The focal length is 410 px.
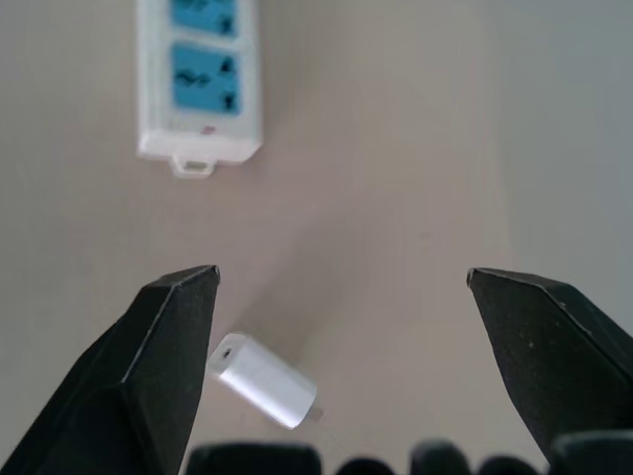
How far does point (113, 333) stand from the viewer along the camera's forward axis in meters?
0.064

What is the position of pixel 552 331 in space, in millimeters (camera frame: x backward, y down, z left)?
(-72, 17, -41)

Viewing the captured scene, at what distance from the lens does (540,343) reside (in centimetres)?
7.6

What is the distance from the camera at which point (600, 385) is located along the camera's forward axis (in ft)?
0.207

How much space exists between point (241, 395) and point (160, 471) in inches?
5.69

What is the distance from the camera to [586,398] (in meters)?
0.066

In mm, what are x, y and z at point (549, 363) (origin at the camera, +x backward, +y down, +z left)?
(-74, 23, -42)

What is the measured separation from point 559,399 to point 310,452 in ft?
0.153

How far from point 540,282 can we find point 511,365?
0.020 meters

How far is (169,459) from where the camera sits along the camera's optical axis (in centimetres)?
6.9

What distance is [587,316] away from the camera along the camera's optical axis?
6.9 centimetres

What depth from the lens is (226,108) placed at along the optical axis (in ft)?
0.617

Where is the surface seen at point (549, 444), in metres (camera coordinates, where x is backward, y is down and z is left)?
(-0.074, 0.037, -0.042)

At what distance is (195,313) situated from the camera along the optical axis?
3.46 inches

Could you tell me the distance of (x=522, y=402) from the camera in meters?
0.082
